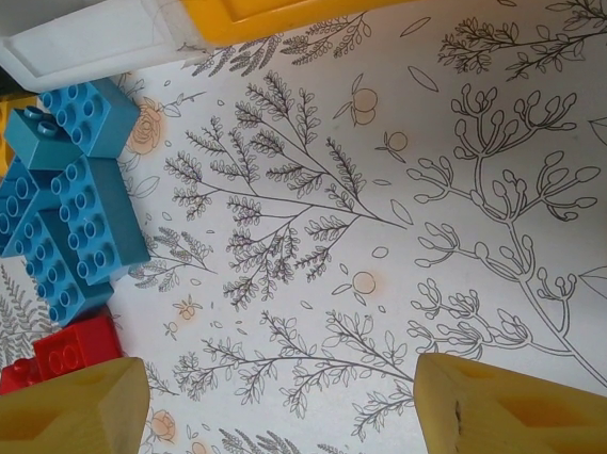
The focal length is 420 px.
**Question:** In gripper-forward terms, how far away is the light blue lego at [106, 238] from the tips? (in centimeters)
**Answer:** 11.7 centimeters.

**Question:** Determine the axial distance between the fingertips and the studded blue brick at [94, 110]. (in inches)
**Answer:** 5.3 inches.

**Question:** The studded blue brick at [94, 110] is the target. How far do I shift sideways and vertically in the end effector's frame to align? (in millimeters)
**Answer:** 88 millimeters to the left, then 33 millimeters up.

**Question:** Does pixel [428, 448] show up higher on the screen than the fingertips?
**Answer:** No.

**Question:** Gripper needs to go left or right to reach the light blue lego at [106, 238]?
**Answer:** Left.

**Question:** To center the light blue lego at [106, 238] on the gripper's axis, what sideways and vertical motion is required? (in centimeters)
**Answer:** 8.7 centimeters to the left, then 2.8 centimeters down.

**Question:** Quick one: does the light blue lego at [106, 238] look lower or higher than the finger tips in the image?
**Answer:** Higher.

